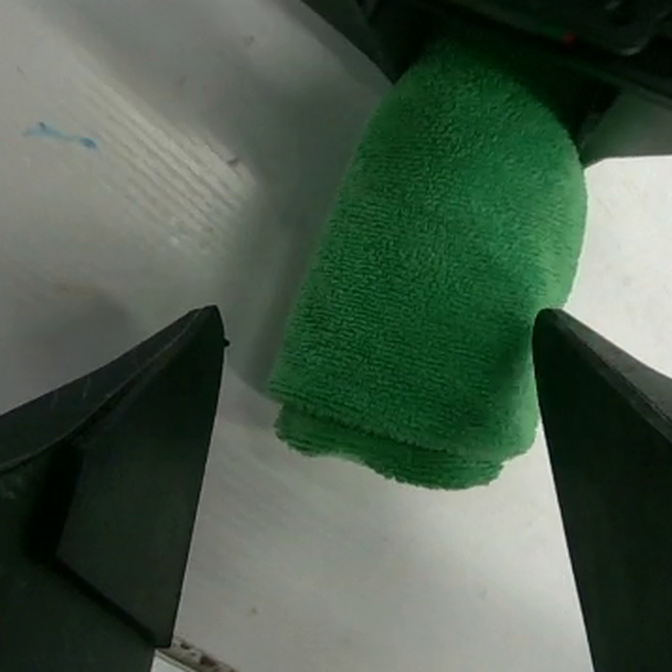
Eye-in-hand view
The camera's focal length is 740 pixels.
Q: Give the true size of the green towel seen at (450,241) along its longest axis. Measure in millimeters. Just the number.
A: 88
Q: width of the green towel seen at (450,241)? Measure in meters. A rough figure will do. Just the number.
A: 0.05
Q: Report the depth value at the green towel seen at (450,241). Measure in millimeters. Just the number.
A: 152
